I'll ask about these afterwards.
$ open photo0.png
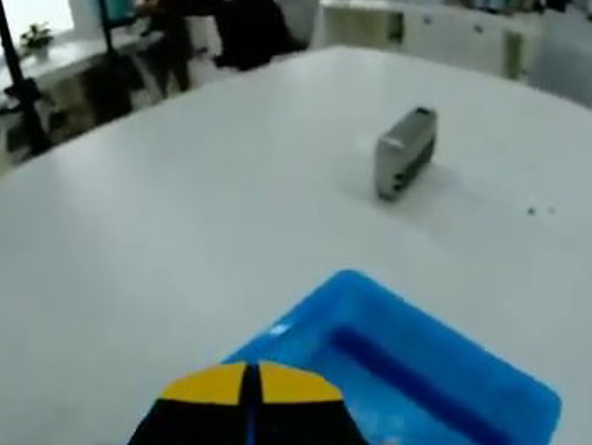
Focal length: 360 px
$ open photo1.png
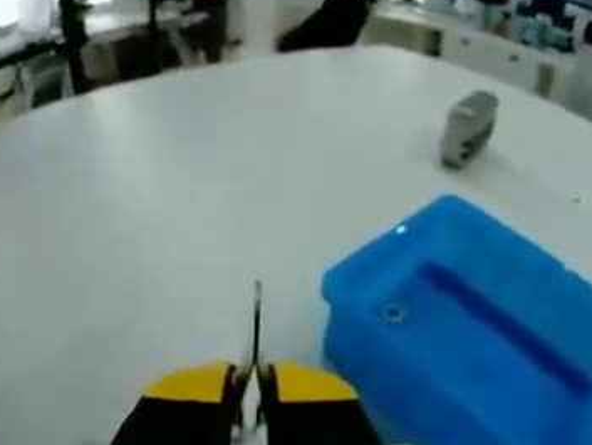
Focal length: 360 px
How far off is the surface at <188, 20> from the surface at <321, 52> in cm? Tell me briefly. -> About 131.0 cm.
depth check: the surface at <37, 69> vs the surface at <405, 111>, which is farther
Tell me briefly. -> The surface at <37, 69> is further away.
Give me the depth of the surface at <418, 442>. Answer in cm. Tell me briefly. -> About 14.3 cm.
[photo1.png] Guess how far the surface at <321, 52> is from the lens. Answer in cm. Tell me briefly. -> Approximately 81.0 cm.
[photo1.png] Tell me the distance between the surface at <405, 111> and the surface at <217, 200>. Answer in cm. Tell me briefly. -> About 34.5 cm apart.
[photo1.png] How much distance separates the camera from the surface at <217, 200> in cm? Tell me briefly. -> Maybe 28.9 cm.
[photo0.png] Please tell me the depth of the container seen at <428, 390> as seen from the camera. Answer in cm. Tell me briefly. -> I'd estimate 20.6 cm.
